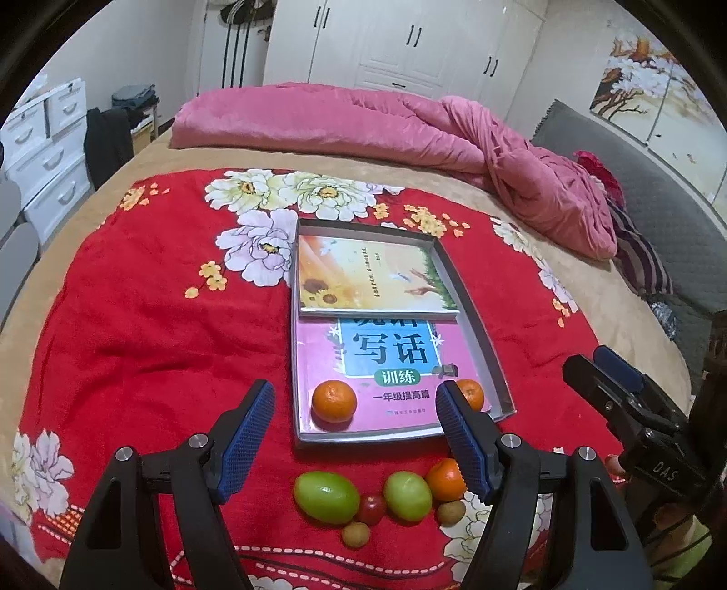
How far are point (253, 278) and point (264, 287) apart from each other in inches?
0.68

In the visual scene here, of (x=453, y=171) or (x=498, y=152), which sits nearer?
(x=498, y=152)

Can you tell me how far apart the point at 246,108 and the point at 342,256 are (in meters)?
0.580

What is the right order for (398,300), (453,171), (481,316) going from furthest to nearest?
1. (453,171)
2. (481,316)
3. (398,300)

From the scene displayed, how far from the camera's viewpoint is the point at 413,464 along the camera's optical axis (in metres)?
0.233

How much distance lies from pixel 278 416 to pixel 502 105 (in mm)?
3238

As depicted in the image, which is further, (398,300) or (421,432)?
(398,300)

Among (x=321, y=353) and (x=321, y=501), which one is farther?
(x=321, y=353)

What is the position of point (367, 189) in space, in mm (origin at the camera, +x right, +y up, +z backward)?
(18, 243, -522)

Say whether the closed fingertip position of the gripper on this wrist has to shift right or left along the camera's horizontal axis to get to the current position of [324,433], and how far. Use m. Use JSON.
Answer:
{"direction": "left", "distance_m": 0.029}

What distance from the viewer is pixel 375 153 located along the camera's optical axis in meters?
0.657

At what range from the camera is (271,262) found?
34.9 cm

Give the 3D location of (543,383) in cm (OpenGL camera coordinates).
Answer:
(26.4, -10.4, -32.7)

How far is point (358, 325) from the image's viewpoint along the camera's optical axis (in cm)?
31.9

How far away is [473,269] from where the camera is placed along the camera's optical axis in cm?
43.8

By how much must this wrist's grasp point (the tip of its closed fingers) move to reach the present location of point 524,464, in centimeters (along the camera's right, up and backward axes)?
(4.8, -1.0, 6.9)

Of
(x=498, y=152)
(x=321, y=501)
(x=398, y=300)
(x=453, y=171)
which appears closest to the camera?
(x=321, y=501)

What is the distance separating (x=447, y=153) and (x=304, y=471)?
82.4 cm

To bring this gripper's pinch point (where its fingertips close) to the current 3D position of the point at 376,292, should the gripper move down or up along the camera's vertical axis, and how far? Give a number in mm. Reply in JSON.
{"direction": "up", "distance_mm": 57}

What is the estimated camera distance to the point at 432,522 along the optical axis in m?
0.201

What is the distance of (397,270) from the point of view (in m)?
0.387

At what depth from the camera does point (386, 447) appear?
0.781 feet

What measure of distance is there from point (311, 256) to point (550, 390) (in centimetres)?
38.6

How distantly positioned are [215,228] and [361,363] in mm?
280

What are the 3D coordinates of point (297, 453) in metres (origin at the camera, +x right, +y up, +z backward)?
(-0.052, -0.123, -0.217)

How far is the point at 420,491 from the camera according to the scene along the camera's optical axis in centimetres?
19.6

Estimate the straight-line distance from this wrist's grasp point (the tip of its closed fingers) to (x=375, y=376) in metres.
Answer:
0.156
